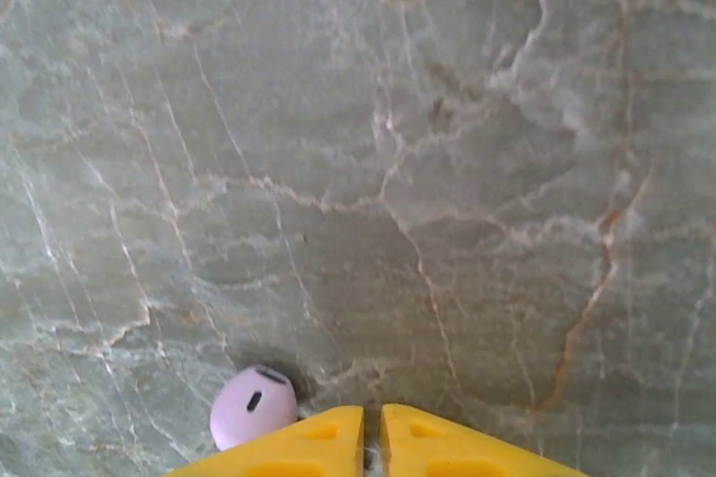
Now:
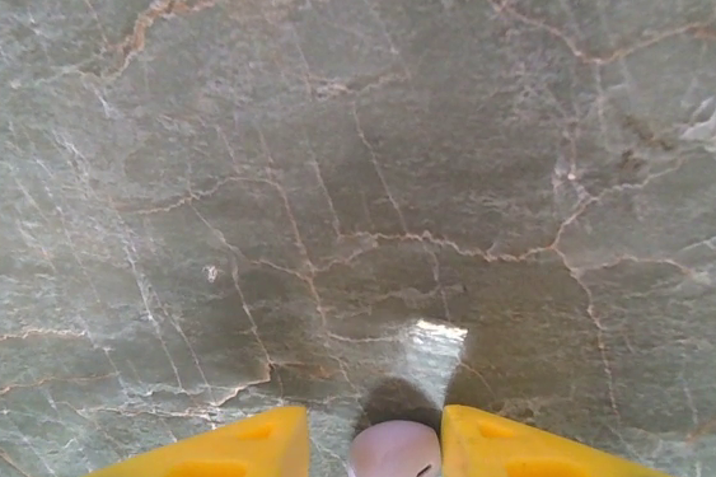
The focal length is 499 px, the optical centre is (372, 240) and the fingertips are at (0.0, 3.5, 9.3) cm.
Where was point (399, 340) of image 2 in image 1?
[254, 288]
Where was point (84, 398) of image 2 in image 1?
[3, 330]
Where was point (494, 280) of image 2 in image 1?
[330, 231]
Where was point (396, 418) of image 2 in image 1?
[257, 369]
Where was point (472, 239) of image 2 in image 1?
[307, 187]
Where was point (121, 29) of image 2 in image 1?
out of view
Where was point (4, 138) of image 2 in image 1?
out of view
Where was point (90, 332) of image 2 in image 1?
[3, 265]
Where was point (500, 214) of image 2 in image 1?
[329, 162]
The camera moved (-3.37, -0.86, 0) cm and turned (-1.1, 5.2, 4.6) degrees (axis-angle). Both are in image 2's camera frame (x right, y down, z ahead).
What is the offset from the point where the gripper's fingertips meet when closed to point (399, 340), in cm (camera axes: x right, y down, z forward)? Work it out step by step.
Match in image 1: (254, 288)
Lens distortion: small
Without the rotation = (254, 288) rotated by (1.1, -5.2, -4.6) degrees = (209, 291)
Shift in x = 209 - 399 = -190 px
Pixels from centre = 209 - 372 = -163 px
Depth = (focal length * move right - pixels from centre * move ahead) / shift = (499 * (-3.37) - (-163) * 0) / (-190) = (-1681.63 - 0) / (-190) = -1681.63 / (-190) = 8.9 cm
Right of the camera = (x - centre x) * depth / focal length = (399 - 372) * 8.9 / 499 = 0.5 cm
Down from the camera = (y - centre y) * depth / focal length = (340 - 240) * 8.9 / 499 = 1.8 cm
Offset = (right, down, depth) - fingertips = (0.5, 1.8, 8.9) - (0.0, 3.5, 9.3) = (0.5, -1.7, -0.4) cm
Would closing now pinch that exact spot? maybe
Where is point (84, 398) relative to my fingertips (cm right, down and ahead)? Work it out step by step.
Match in image 1: (3, 330)
Lens distortion: small
Without the rotation = (3, 330) rotated by (1.1, -5.2, -4.6) degrees = (-62, 360)
Shift in x = -62 - 84 = -146 px
Pixels from centre = -62 - 372 = -434 px
Depth = (focal length * move right - pixels from centre * move ahead) / shift = (499 * (-3.37) - (-434) * 0) / (-146) = (-1681.63 - 0) / (-146) = -1681.63 / (-146) = 11.5 cm
Right of the camera = (x - centre x) * depth / focal length = (84 - 372) * 11.5 / 499 = -6.6 cm
Down from the camera = (y - centre y) * depth / focal length = (398 - 240) * 11.5 / 499 = 3.6 cm
Offset = (right, down, depth) - fingertips = (-6.6, 3.6, 11.5) - (0.0, 3.5, 9.3) = (-6.6, 0.1, 2.2) cm
Would closing now pinch that exact spot? no
